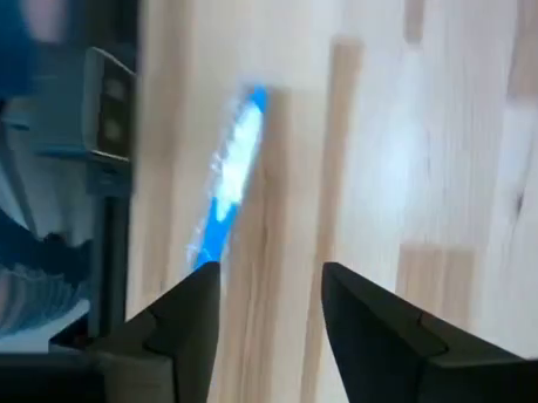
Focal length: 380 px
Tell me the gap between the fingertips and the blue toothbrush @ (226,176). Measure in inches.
3.6
